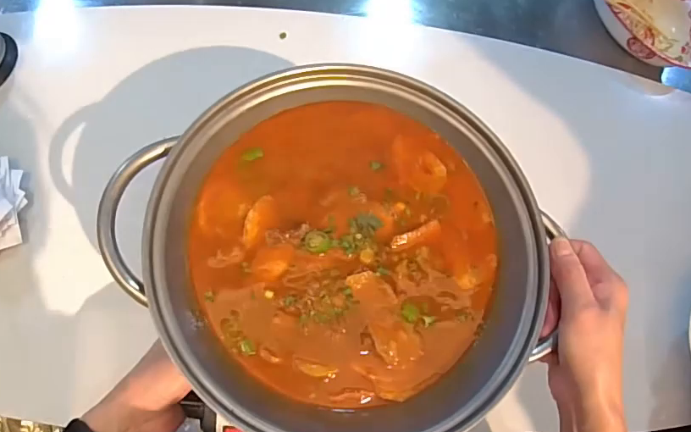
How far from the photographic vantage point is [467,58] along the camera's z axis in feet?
2.026

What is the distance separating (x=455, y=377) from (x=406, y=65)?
0.400 meters

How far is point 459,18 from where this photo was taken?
2.107 ft

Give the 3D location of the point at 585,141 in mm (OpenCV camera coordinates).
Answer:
(417, -135, 829)

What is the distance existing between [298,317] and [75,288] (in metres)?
0.258

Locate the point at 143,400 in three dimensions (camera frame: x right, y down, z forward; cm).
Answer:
(-14.0, 12.7, 32.5)

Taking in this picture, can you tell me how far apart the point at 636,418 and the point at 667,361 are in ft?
0.262

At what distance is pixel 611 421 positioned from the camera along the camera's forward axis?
298 millimetres

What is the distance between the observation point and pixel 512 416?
462 mm

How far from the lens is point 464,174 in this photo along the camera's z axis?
0.376m

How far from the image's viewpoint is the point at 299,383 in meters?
0.315

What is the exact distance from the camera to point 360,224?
0.354 m

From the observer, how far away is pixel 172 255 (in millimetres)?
308

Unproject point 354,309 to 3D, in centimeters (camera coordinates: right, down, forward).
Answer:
(0.6, 6.1, 33.7)

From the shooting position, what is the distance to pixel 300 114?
0.362m
